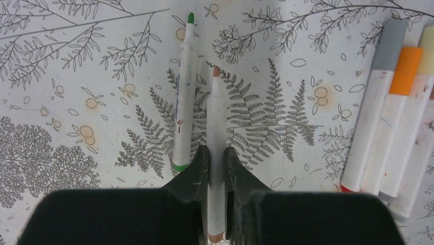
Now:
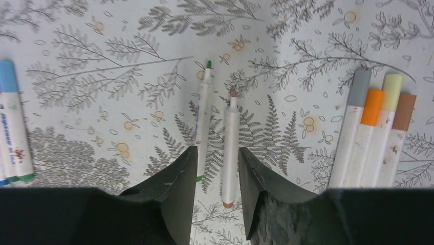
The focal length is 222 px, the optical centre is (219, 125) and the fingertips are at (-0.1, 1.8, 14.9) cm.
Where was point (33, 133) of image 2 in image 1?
out of view
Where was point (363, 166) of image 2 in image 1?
[389, 147]
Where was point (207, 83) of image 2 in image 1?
[188, 44]
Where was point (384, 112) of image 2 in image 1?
[421, 77]
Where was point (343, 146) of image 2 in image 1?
[364, 123]
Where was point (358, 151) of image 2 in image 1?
[384, 129]
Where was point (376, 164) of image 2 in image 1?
[407, 145]
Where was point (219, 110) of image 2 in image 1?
[206, 80]
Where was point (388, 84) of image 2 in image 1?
[427, 40]
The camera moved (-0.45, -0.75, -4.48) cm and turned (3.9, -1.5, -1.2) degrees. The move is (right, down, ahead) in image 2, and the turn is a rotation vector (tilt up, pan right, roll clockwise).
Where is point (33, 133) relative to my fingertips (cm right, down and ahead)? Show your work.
In image 1: out of view, so can't triangulate
Estimated depth ≈ 23.1 cm
Right of the camera ≈ -19.6 cm
Down from the camera ≈ 0.9 cm
Offset = (right, down, depth) − fingertips = (-19.6, 0.9, 23.1) − (-0.1, 1.8, 14.9) = (-19.5, -0.9, 8.2) cm
Between the fingers? no
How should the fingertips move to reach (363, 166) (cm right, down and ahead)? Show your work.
In image 1: (389, 147)
Lens distortion: small
Without the rotation = (389, 147) rotated by (-3.9, 1.5, 1.2) degrees = (399, 167)
Shift in x = 399 − 363 = 36 px
Pixels from centre = 399 − 219 = 180 px
Depth = (focal length × move right − pixels from centre × move ahead) / shift = (222 × (-0.45) − 180 × (-4.48)) / 36 = (-99.9 − (-806.4)) / 36 = 706.5 / 36 = 19.6 cm
Right of the camera ≈ 12.9 cm
Down from the camera ≈ 3.7 cm
Offset = (right, down, depth) − fingertips = (12.9, 3.7, 19.6) − (-0.1, 1.8, 14.9) = (13.0, 1.9, 4.7) cm
Between the fingers? no
